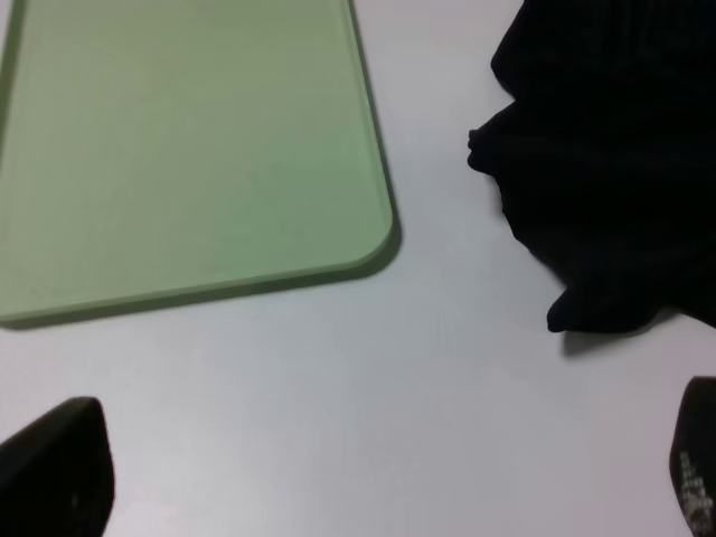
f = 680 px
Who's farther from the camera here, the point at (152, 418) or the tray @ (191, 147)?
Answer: tray @ (191, 147)
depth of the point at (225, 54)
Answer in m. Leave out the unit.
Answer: 0.50
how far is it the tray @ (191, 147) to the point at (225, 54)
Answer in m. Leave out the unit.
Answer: 0.09
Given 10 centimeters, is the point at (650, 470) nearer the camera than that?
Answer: no
